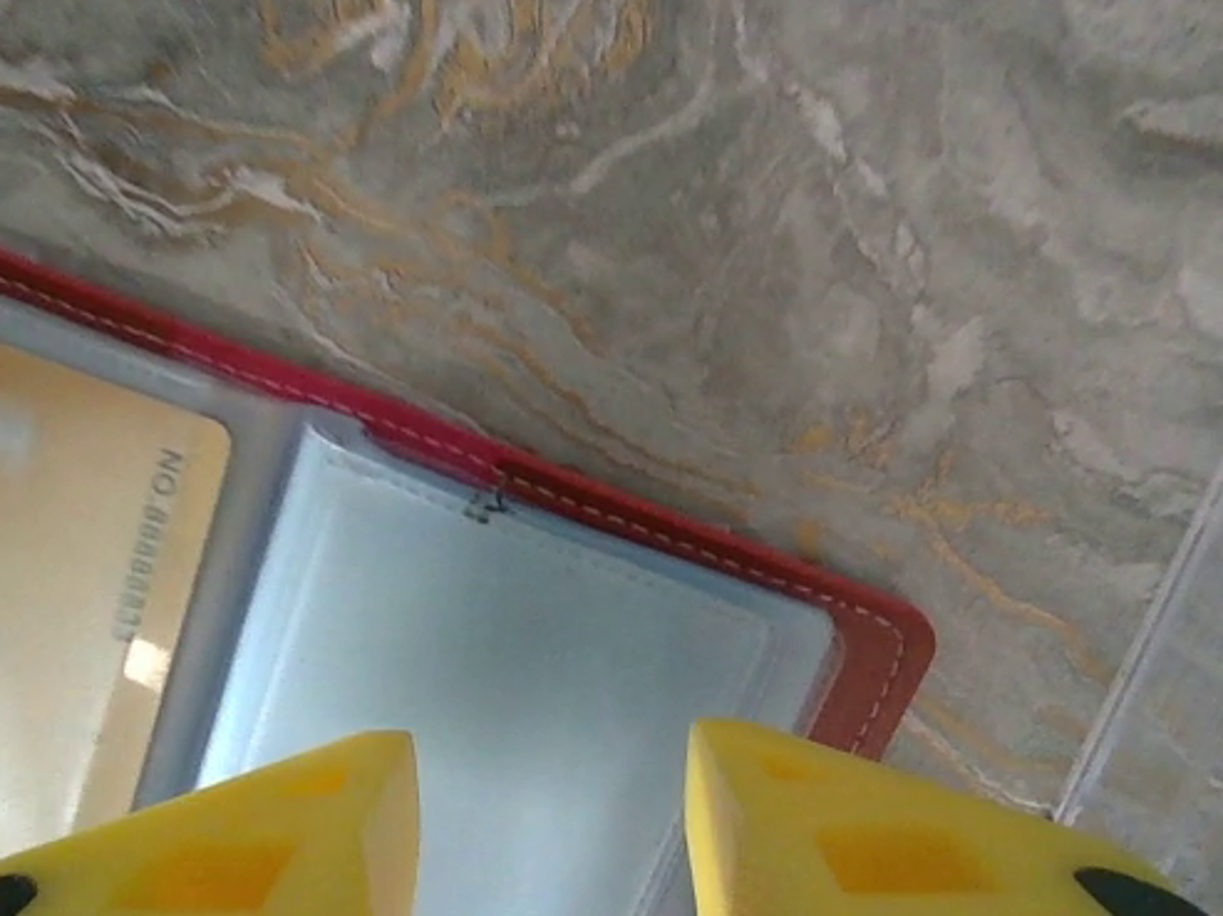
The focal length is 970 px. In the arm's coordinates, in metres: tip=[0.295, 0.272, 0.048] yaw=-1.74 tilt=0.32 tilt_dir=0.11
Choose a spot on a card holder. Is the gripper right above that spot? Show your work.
Card holder: pixel (403, 572)
Going straight down, the gripper lands at: (565, 691)
Offset right in the picture ≈ -0.019 m
Offset up in the picture ≈ 0.014 m
Picture right, in the arm's axes = (cos(yaw), sin(yaw)) = (cos(-1.74), sin(-1.74)) = (-0.168, -0.986)
Picture up, in the arm's axes = (-sin(yaw), cos(yaw)) = (0.986, -0.168)
Move = offset right · picture right + offset up · picture up = -0.019 · (-0.168, -0.986) + 0.014 · (0.986, -0.168) = (0.017, 0.016) m
New position = tip + move = (0.295, 0.272) + (0.017, 0.016) = (0.312, 0.288) m
Distance to move = √(0.017² + 0.016²) = 0.023 m
Lined up (within 0.02 m)? 0.023 ≥ 0.02, so no
